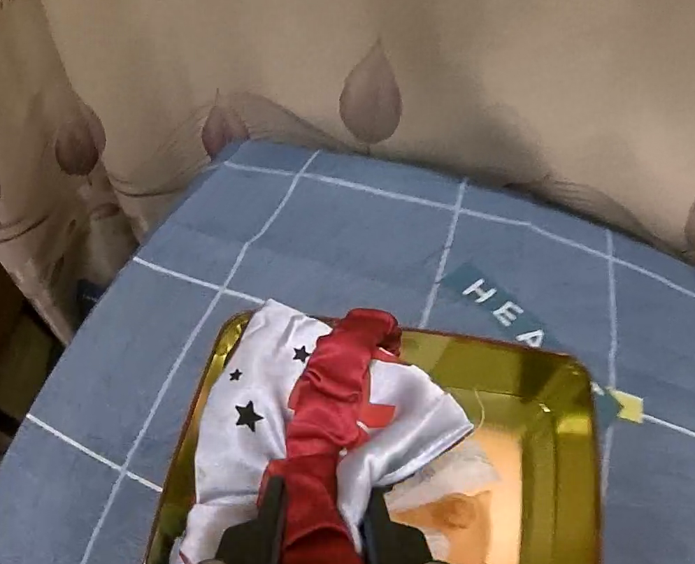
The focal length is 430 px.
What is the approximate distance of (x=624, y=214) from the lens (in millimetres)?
288

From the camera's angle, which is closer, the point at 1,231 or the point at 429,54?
the point at 429,54

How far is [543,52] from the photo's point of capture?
0.753ft

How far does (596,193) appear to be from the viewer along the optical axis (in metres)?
0.289

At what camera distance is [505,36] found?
0.762 ft

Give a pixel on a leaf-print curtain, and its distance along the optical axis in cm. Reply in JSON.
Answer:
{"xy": [399, 67], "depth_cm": 28.2}

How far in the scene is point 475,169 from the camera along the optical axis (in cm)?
32.3

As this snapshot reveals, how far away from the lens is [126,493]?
0.595 feet

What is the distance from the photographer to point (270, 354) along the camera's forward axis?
0.126 meters

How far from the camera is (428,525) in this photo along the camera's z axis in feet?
0.437

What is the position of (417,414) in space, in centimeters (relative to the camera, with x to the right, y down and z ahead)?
(1.9, 3.5, 11.0)

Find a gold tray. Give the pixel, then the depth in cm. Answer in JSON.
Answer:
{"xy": [573, 444], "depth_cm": 17.3}

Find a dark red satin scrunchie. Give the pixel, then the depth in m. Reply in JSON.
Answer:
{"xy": [329, 396], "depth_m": 0.113}

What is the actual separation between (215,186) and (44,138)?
0.272 meters

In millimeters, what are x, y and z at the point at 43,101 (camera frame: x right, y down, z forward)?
(-332, -229, 368)

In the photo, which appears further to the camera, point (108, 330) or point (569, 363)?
point (108, 330)

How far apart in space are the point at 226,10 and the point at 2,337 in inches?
26.52

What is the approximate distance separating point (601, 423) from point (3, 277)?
0.823 metres

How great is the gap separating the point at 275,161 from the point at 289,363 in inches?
10.49

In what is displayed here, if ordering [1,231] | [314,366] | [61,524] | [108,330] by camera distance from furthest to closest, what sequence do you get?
1. [1,231]
2. [108,330]
3. [61,524]
4. [314,366]
